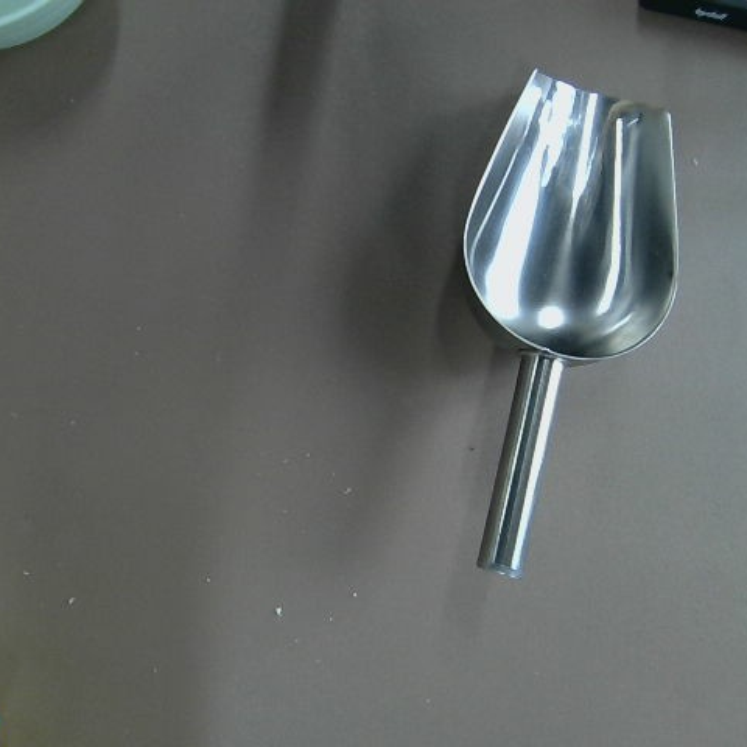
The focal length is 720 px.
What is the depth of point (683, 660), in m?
0.351
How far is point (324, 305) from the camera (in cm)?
34.9
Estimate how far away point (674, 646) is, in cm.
35.1
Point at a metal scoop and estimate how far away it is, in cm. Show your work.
Location: (568, 265)
Edges: (487, 323), (662, 323)
Apparent span = 662 − 487 = 175 px
Real span ≈ 7.7 cm
Depth = focal length × real span / apparent span = 720 × 7.7 / 175 = 31.7 cm
